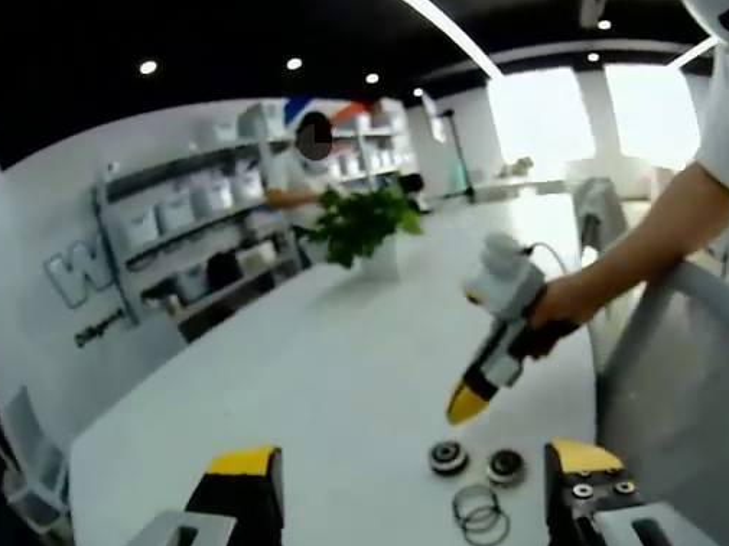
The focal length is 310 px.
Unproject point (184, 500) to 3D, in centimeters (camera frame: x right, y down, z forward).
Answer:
(-28.8, 32.0, 30.4)

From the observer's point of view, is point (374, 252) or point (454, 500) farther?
point (374, 252)

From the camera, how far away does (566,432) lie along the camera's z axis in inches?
9.74

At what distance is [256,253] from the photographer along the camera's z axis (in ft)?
8.535

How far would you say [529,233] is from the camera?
0.982 meters

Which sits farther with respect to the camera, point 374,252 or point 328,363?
point 374,252

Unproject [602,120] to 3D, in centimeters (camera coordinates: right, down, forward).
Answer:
(358.0, -257.4, 330.7)

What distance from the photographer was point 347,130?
11.527 feet

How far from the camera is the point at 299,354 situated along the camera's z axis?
648 millimetres

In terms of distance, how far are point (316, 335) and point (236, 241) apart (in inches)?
96.59

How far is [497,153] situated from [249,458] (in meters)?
5.481

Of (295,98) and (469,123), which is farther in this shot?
(469,123)

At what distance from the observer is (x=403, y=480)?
0.903 ft

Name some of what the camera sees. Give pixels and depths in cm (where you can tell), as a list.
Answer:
- potted plant (361,224): 89.1 cm
- rings (478,512)

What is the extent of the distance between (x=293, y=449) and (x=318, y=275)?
3.154 ft

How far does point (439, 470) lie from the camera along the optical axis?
25.8 centimetres

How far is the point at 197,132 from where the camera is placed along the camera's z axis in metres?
2.438

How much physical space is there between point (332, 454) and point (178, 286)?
223.0 cm
